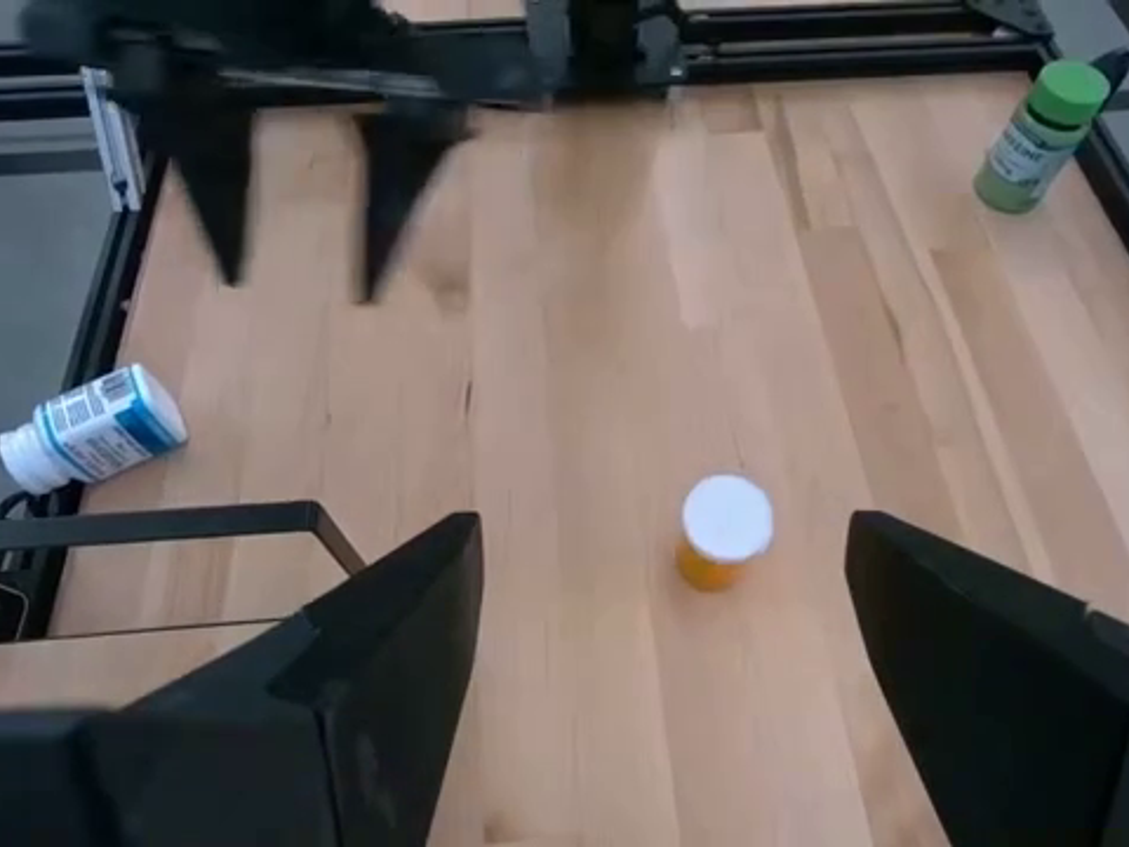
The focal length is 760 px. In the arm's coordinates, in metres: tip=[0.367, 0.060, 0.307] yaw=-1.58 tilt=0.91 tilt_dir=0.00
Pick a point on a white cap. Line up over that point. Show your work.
White cap: pixel (725, 530)
Where the gripper would land: (622, 787)
Error right in the image ≈ 0.052 m
Error up in the image ≈ 0.107 m
Image right, in the arm's axes = (cos(yaw), sin(yaw)) = (cos(-1.58), sin(-1.58)) = (-0.009, -1.000)
Image up, in the arm's axes = (-sin(yaw), cos(yaw)) = (1.000, -0.009)
Move = error right · image right + error up · image up = 0.052 · (-0.009, -1.000) + 0.107 · (1.000, -0.009) = (0.107, -0.053) m
Goal = tip + move = (0.367, 0.060) + (0.107, -0.053) = (0.474, 0.007) m
Distance to move = √(0.107² + (-0.053)²) = 0.119 m
Lined up to begin with (within 0.02 m)? 0.119 ≥ 0.02, so no
